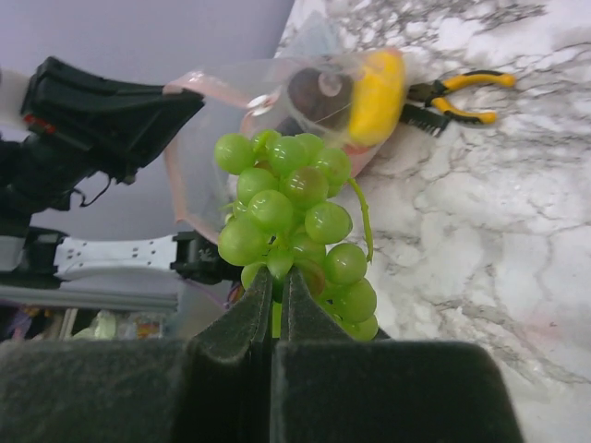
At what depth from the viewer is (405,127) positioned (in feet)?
1.53

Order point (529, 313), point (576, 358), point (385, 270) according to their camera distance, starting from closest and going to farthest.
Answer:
point (576, 358) < point (529, 313) < point (385, 270)

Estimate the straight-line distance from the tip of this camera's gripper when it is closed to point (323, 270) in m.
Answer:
0.02

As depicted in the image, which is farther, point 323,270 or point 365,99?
point 365,99

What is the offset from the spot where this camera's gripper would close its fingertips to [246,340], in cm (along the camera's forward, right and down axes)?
(-7.5, -0.4, 0.4)

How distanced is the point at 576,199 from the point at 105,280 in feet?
2.86

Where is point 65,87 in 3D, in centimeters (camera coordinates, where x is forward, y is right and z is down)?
(28.2, -18.3, -10.7)

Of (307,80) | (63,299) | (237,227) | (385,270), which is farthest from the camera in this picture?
(63,299)

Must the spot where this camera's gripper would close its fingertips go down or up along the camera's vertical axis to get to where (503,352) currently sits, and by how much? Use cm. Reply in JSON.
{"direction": "down", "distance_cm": 9.8}

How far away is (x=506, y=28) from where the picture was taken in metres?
0.39

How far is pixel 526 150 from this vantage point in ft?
1.14

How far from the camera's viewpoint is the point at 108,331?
84.4 centimetres

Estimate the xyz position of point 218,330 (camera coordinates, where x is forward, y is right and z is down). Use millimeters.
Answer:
(81, -18, 24)

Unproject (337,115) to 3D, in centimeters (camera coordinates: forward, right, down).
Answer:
(40.2, 4.4, -12.0)

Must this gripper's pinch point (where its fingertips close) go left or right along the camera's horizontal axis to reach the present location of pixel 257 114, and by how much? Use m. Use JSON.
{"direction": "left", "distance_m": 0.026}

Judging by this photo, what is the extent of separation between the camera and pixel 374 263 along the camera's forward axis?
0.47 meters

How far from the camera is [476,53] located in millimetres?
408

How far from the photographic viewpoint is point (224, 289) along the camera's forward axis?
75.6cm

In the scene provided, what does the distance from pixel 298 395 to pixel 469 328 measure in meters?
0.38

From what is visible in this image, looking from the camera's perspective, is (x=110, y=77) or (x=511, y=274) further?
(x=110, y=77)

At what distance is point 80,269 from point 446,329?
0.54 meters

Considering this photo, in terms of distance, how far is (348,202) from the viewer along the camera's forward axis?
0.52 metres

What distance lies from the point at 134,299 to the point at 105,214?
215 millimetres

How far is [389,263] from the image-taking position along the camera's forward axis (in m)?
0.45

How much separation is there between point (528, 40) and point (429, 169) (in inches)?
6.25

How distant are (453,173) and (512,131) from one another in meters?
0.07

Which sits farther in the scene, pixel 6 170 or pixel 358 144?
pixel 358 144
